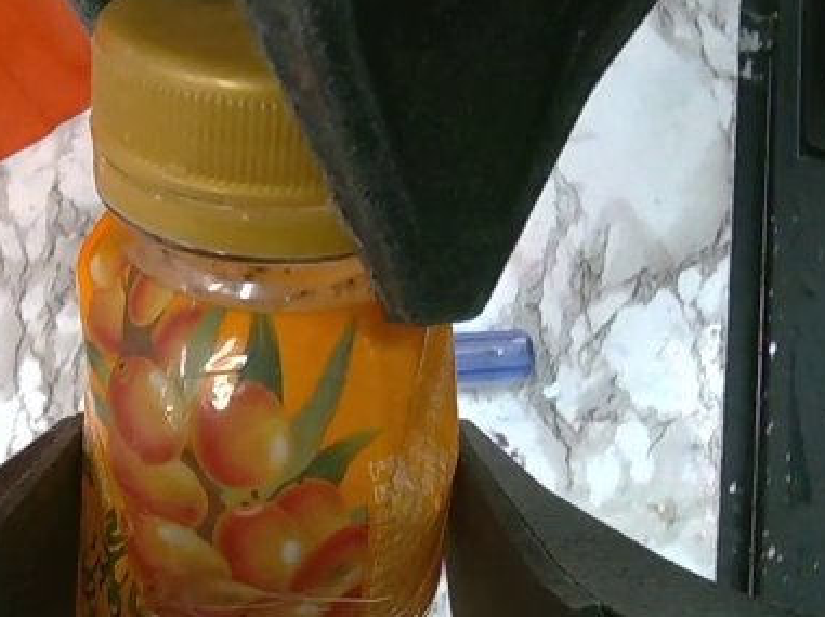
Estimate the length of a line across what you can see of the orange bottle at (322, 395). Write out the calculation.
Actual size ~ 4.5 cm
Edges: (89, 395), (453, 395)
Size in the image = 453 - 89 = 364 px
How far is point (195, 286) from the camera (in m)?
0.091
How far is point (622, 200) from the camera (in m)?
0.407
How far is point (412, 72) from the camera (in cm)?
7.0
